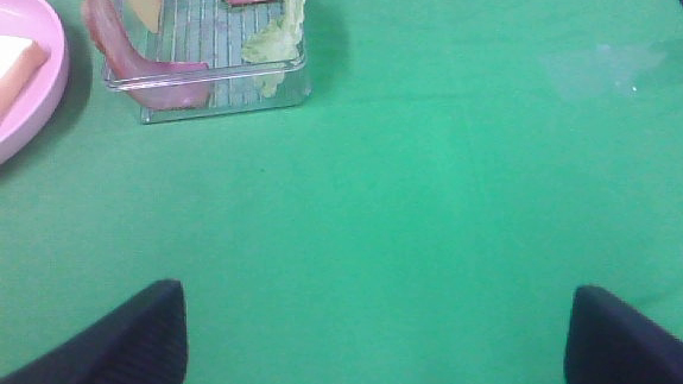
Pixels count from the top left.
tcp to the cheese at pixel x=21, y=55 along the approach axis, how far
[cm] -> 33.1 centimeters
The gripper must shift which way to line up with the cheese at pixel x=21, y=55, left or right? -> Left
